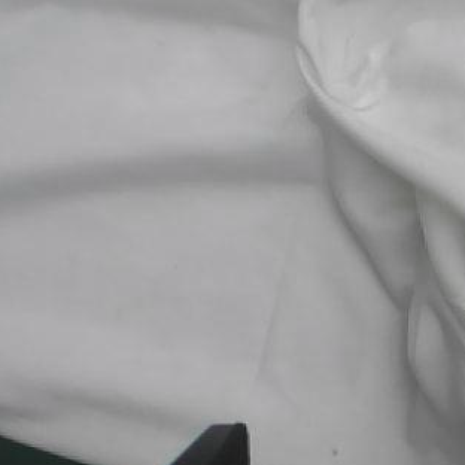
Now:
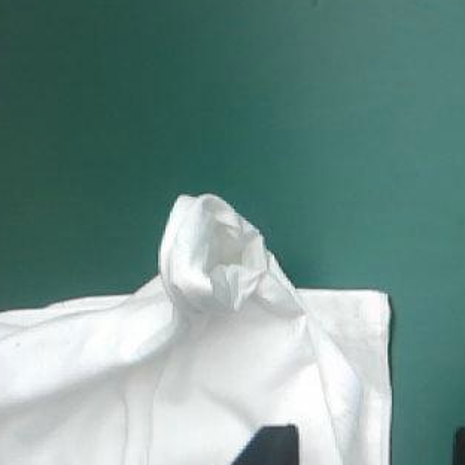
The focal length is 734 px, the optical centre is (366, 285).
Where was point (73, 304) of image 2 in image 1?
out of view
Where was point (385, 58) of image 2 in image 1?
out of view
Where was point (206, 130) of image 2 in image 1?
out of view
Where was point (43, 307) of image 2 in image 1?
out of view
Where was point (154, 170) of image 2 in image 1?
out of view
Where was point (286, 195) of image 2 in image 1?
out of view
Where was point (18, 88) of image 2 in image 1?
out of view
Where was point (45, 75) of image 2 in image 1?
out of view
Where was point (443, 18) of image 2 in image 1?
out of view
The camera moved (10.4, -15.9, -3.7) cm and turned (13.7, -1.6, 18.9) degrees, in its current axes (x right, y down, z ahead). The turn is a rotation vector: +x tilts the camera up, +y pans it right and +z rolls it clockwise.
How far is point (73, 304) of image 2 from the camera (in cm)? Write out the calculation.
In image 1: out of view, so can't triangulate
Estimated depth: about 36.4 cm
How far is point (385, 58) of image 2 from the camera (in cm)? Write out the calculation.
In image 1: out of view, so can't triangulate
Estimated depth: about 35.3 cm
